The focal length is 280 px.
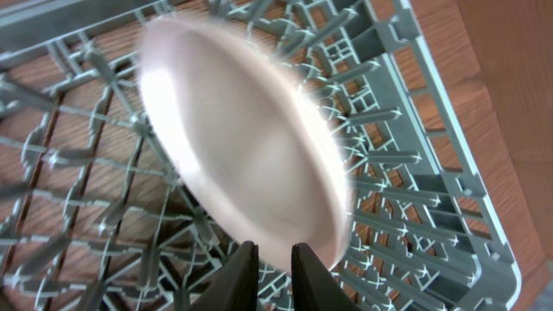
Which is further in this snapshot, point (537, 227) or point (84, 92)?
point (537, 227)

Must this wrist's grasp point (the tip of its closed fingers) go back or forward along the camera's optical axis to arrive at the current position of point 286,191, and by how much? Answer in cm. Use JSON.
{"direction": "forward", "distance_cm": 6.8}

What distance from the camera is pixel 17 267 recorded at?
0.237 meters

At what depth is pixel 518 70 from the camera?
1.352 ft

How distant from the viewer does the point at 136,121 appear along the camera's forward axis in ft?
0.873

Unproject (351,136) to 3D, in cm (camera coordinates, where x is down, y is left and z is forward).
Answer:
(-2.2, -9.7, 35.1)

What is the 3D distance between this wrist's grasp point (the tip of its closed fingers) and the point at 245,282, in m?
0.022

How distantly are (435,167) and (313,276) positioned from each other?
0.328 m

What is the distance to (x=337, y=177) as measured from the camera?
0.407ft

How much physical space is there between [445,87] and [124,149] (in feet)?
1.462

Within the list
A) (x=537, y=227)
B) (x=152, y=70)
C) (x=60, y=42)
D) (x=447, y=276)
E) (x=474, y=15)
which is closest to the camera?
(x=152, y=70)

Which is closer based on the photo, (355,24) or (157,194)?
(157,194)

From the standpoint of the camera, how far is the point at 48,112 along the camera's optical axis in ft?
0.793

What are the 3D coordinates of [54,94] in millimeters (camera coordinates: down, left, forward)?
(-52, 190, 241)

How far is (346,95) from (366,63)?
45 millimetres

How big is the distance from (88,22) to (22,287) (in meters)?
0.233

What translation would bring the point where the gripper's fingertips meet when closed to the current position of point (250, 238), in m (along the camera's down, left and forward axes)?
(0.030, 0.018, 0.123)

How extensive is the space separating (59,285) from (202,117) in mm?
209

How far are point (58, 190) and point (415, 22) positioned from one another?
0.368m

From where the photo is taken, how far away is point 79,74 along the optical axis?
0.246m

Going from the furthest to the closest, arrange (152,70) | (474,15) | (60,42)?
(474,15) → (60,42) → (152,70)

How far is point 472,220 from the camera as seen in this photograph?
13.68 inches

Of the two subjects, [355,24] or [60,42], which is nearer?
[60,42]

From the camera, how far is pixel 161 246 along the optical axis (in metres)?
0.271

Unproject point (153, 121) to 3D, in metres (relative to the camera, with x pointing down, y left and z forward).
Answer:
(-0.027, 0.098, 0.227)

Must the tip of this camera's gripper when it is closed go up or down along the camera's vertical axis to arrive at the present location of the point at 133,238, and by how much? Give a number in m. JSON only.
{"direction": "down", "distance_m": 0.046}

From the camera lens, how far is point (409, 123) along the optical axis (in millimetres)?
331
